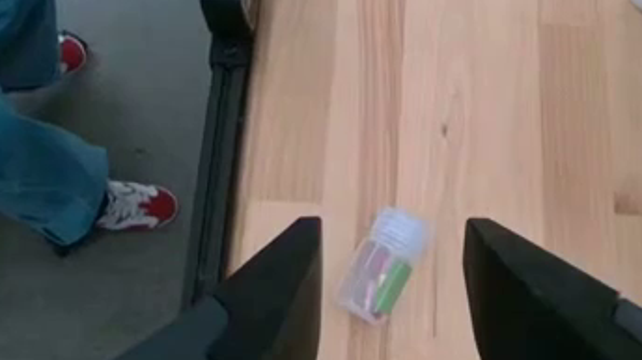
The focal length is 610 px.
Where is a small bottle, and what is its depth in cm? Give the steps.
Location: (387, 256)
Edges: (358, 314), (408, 214)
Size in pixels = sqrt((408 - 358)^2 + (314 - 214)^2) = 112 px
True size: about 6.3 cm
Depth = focal length * true size / size in pixels = 610 * 6.3 / 112 = 34.3 cm
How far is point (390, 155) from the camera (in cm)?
39.0
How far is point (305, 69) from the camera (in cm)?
40.4
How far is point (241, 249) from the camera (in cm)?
36.9
